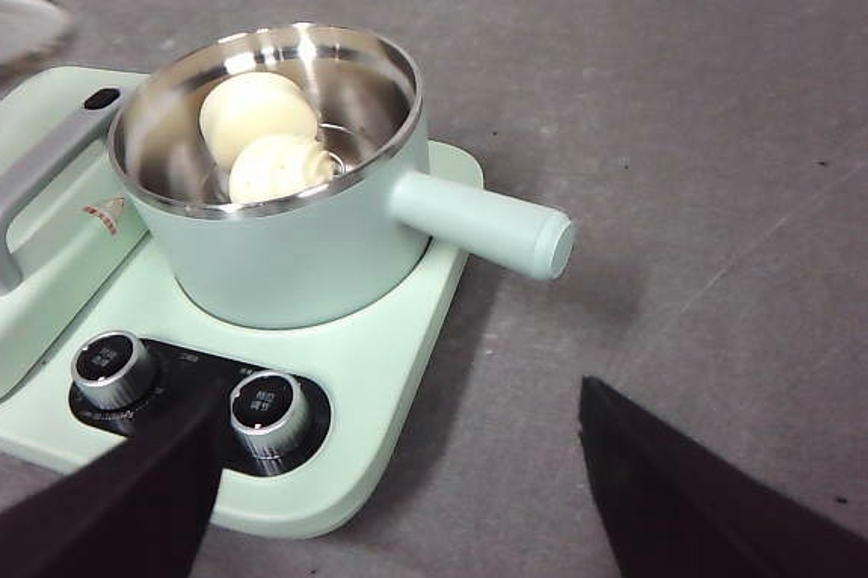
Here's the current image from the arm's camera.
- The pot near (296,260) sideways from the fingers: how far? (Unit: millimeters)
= left 49
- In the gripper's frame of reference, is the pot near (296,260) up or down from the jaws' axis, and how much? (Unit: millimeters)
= down 50
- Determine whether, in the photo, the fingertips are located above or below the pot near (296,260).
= below
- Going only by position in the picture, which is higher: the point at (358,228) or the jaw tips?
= the point at (358,228)
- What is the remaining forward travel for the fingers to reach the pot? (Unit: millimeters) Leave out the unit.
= 184
